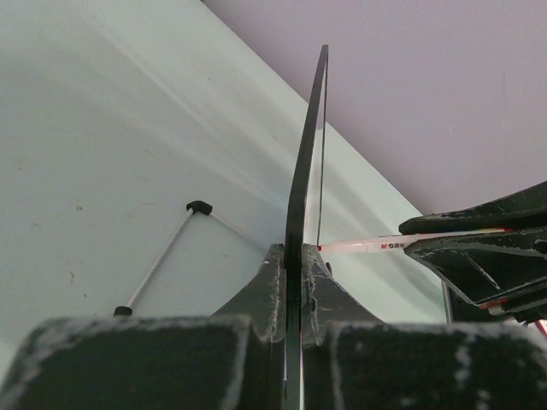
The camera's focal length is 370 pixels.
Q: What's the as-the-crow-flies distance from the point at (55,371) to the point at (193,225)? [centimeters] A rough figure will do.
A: 32
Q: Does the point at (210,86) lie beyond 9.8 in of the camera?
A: yes
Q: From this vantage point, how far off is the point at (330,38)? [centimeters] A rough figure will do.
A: 74
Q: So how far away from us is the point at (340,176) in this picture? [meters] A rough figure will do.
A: 0.65
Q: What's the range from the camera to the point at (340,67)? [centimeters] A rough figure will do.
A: 76
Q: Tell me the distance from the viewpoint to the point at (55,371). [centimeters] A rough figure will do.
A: 3
